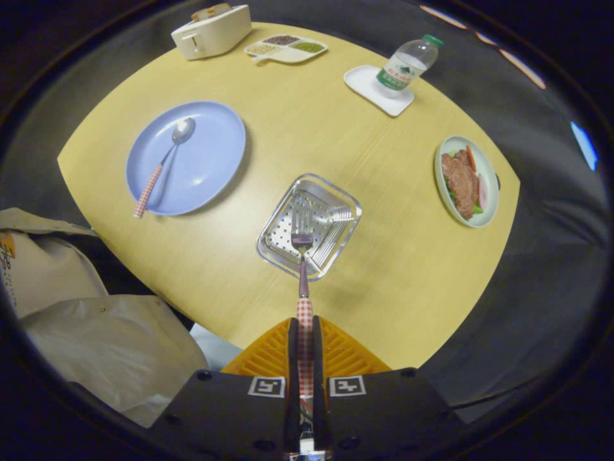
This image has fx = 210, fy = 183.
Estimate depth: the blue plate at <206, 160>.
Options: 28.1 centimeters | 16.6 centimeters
28.1 centimeters

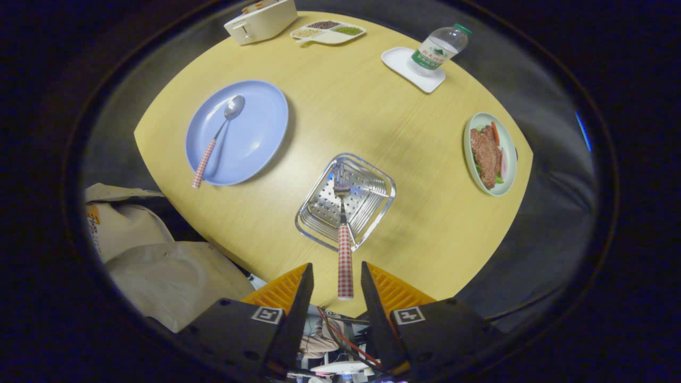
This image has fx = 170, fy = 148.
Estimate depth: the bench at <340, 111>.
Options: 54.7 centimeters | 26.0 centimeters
26.0 centimeters

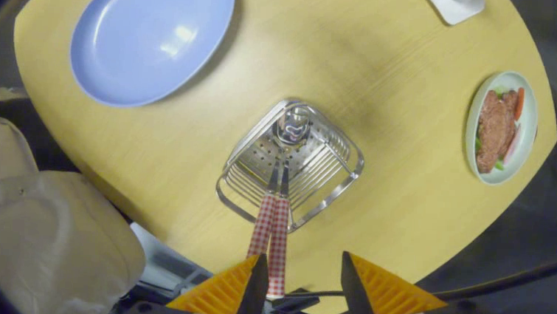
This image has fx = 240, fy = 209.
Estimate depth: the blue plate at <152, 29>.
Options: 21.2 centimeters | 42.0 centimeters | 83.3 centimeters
21.2 centimeters

